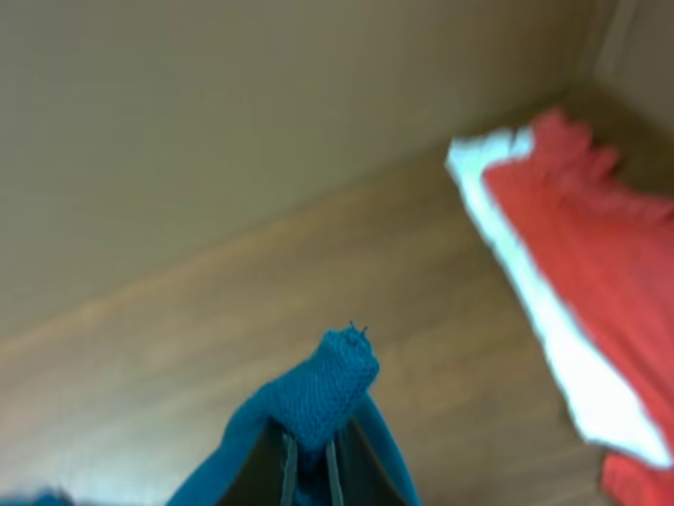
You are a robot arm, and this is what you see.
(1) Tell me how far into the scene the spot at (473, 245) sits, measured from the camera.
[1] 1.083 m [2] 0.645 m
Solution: [2]
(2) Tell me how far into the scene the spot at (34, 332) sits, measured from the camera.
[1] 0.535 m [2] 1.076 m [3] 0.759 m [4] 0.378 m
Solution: [3]
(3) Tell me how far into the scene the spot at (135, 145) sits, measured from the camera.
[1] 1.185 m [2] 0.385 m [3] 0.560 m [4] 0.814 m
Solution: [3]
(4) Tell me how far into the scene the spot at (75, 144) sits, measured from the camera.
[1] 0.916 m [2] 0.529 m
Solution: [2]
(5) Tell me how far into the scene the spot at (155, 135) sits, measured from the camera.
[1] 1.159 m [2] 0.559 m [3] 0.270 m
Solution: [2]
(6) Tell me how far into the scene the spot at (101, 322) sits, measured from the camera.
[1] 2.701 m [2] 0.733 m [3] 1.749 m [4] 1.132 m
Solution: [2]
